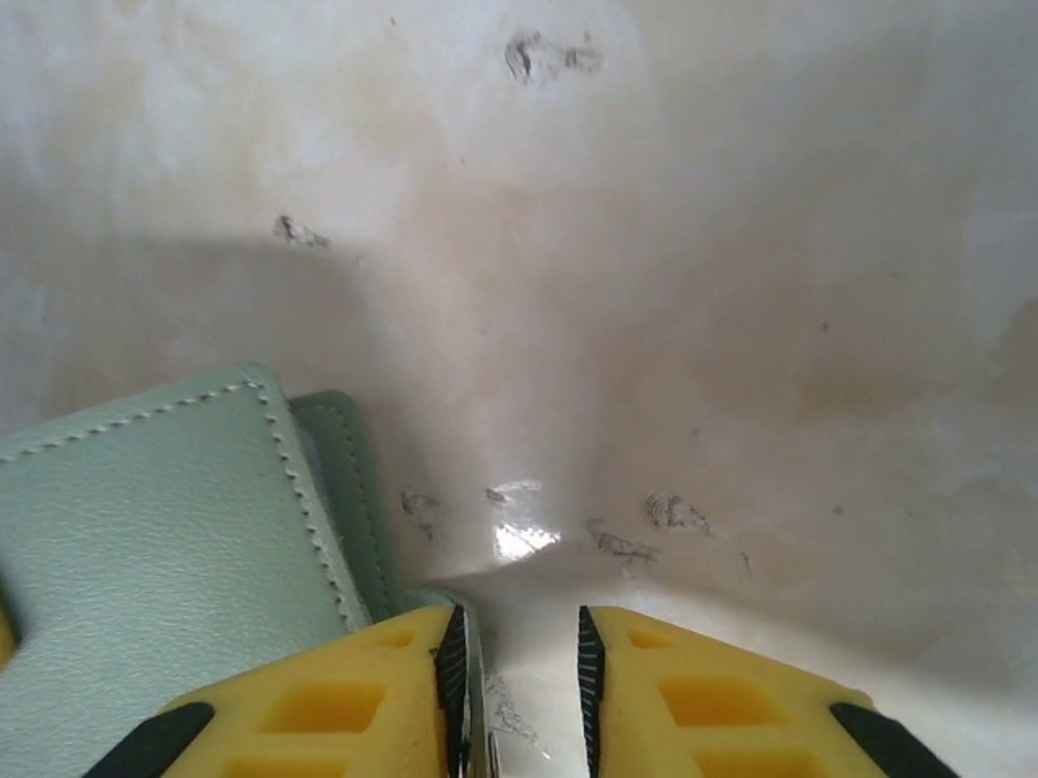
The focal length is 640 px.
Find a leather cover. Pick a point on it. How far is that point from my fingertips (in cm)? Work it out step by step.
Where the fingertips would meet: at (523, 636), depth ≈ 9.3 cm
Leather cover: at (171, 559), depth ≈ 9.3 cm
Forward = object depth − fingertip depth = 9.3 − 9.3 = 0.0 cm
Right of the fingertips ≈ -5.2 cm
Down from the fingertips ≈ -1.1 cm
Straight-line distance = √(forward² + right² + down²) = √(0.0² + (-5.2)² + (-1.1)²) = 5.3 cm
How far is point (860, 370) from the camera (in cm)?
8.6
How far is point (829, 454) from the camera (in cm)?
9.0
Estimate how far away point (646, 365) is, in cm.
9.7
